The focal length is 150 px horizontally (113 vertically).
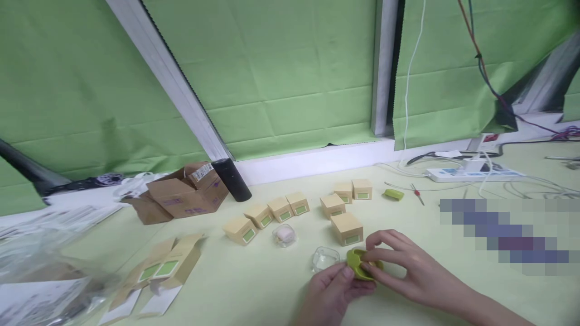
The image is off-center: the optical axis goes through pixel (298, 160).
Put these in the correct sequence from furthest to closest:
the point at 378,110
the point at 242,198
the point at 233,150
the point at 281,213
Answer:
the point at 233,150, the point at 378,110, the point at 242,198, the point at 281,213

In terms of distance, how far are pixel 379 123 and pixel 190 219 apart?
91.3 cm

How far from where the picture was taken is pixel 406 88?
521 mm

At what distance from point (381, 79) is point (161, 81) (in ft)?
2.560

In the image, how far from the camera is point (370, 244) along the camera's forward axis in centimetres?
23.4

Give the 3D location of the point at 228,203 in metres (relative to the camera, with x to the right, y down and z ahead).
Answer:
(-0.278, 0.225, 0.578)

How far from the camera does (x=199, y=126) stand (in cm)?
57.8

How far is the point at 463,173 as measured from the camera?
1.523 ft

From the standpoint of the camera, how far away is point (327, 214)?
40.2 cm

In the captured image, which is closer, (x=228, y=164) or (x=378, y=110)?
(x=228, y=164)

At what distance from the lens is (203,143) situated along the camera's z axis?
61.4cm

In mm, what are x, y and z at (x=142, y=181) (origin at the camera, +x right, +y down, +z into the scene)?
(-556, 96, 516)

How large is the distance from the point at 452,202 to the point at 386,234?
0.339m

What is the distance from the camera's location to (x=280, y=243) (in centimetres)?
34.2

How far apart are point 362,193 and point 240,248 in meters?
0.385

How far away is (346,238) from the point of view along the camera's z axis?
30.9 centimetres

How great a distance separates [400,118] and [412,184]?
1.159 ft

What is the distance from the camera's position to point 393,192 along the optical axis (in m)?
0.433

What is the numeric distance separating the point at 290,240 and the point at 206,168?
1.427 feet

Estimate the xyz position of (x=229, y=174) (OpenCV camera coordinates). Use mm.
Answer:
(-238, 59, 501)

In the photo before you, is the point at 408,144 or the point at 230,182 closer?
the point at 230,182

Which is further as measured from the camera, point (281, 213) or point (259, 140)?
point (259, 140)

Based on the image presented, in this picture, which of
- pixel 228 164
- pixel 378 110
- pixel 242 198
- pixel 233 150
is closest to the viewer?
pixel 228 164
